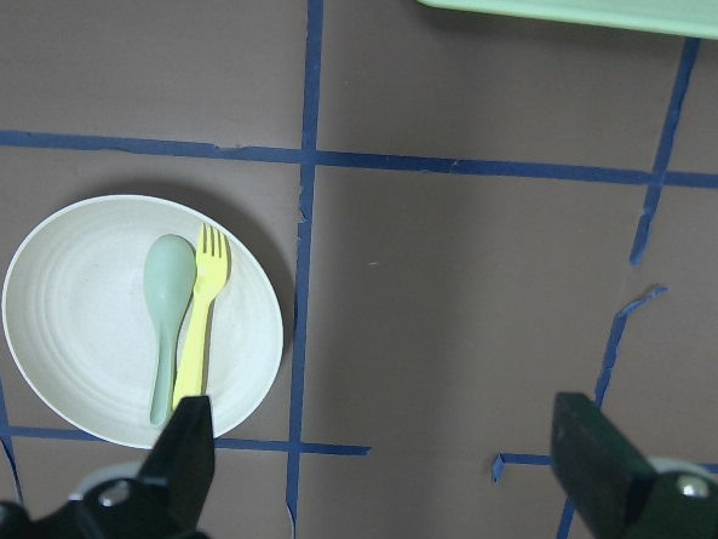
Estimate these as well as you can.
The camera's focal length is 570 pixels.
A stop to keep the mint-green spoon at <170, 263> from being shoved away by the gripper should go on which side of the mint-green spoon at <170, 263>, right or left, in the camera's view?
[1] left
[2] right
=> 1
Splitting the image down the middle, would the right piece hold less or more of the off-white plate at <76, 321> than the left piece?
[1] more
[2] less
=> 2
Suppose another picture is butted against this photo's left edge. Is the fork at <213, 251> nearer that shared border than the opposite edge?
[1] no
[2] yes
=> 2
